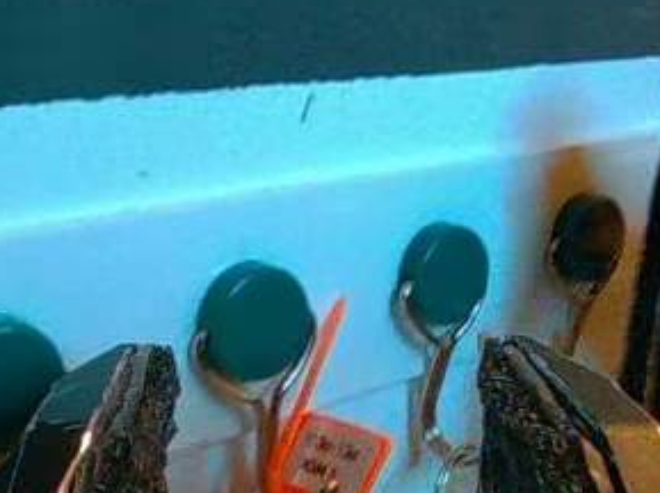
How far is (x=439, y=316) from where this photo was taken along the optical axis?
14.0 centimetres

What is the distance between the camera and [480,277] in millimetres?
144

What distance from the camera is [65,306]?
10.1 cm

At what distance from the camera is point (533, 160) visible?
15.1 cm

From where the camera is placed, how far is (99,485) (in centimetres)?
8.2

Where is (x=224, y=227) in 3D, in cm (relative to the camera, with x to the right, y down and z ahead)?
(-1.3, -0.2, 11.7)

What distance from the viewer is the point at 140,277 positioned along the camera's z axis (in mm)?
108

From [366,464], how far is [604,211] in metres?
0.067

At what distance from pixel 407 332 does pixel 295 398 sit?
2.3 cm

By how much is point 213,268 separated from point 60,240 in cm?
2.2

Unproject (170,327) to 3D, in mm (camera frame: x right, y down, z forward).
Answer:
(-20, 10, 112)

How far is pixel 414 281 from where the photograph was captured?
5.38 inches

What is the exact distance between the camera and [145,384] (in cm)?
9.6
